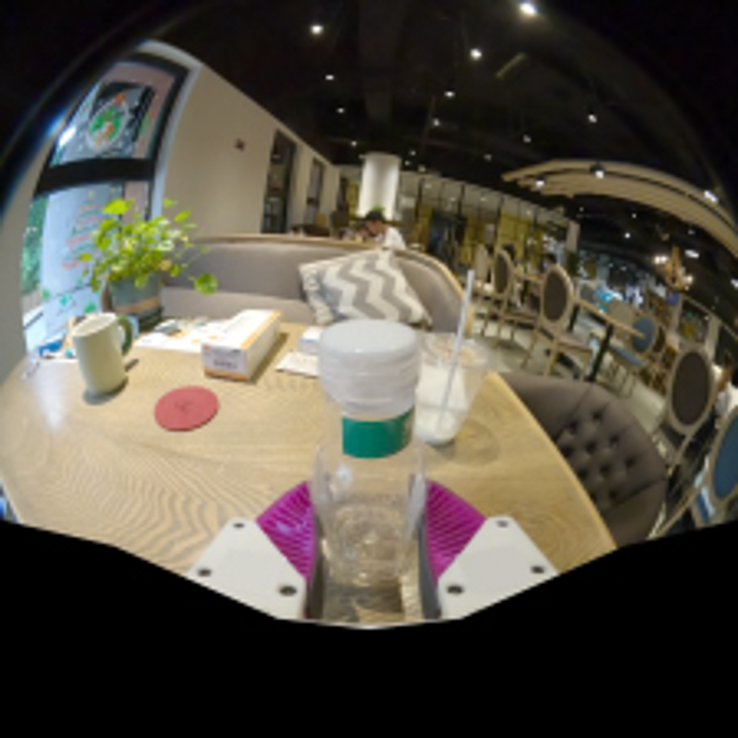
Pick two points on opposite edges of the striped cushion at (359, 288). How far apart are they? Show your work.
Real size: about 48.8 cm
Endpoints: (304, 288), (410, 288)
Apparent size = 410 - 304 = 106 px
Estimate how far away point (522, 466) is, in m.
0.292
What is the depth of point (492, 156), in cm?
367.7
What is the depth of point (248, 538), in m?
0.084
